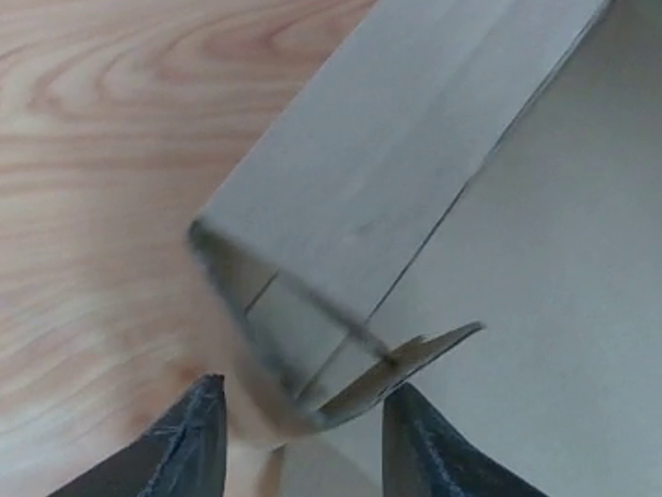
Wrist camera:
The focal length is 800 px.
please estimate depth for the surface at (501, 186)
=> 10.7in
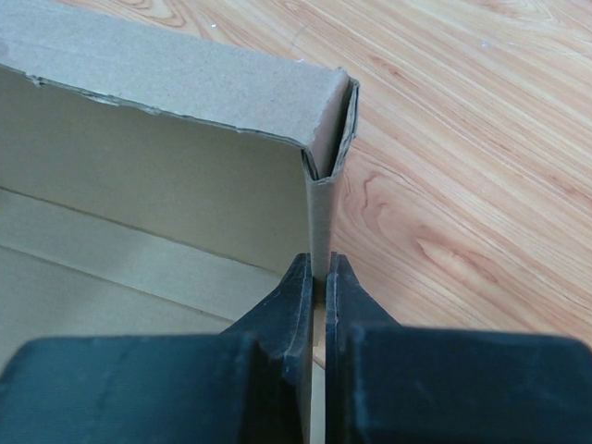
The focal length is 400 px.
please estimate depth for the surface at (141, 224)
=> 8.3in
